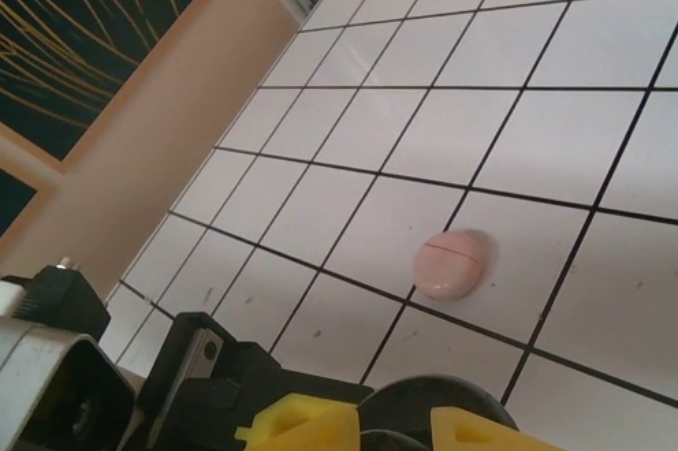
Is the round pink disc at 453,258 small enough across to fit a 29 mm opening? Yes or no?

No.

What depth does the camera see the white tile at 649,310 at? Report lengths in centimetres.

Approximately 29.1 cm.

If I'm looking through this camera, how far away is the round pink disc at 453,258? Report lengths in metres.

Approximately 0.358 m.

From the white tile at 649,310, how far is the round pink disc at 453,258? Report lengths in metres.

Approximately 0.122 m.

